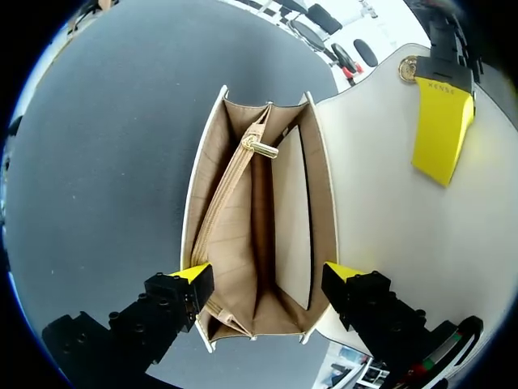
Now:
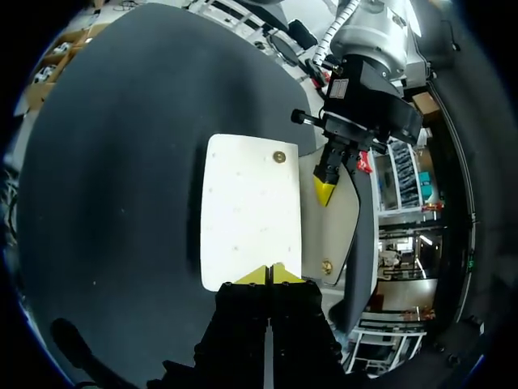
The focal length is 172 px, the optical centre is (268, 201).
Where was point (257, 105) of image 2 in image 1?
[263, 72]
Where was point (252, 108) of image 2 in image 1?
[254, 73]
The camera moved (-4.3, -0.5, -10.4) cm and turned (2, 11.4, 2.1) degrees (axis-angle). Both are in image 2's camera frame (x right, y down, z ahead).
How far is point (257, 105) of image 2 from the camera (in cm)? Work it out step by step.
Same point in image 1: (263, 72)
Lens distortion: too large to triangulate
Estimated depth: about 35.5 cm
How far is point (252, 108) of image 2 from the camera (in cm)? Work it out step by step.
Same point in image 1: (254, 73)
Lens distortion: too large to triangulate
Estimated depth: about 33.9 cm
